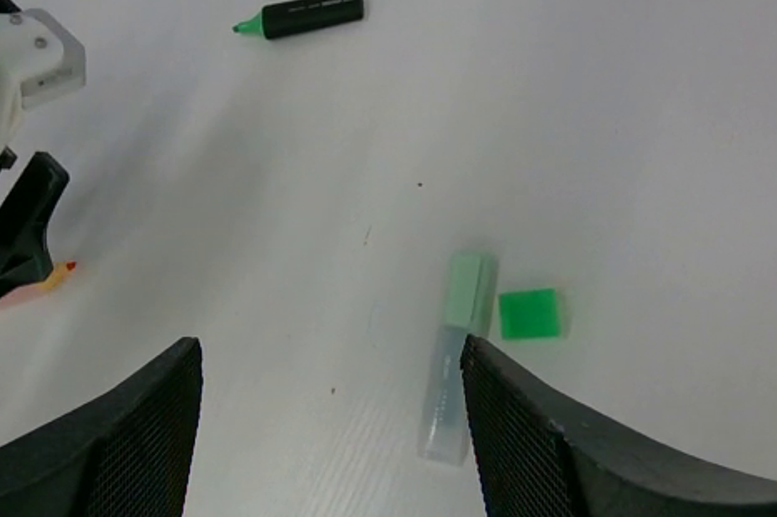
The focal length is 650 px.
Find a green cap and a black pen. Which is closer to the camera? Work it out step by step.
Green cap: pixel (529, 314), depth: about 35.0 cm
Black pen: pixel (310, 15), depth: about 46.4 cm
Depths: 35.0 < 46.4
Closer: green cap
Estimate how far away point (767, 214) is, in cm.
34.0
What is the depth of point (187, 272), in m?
0.438
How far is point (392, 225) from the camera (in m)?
0.404
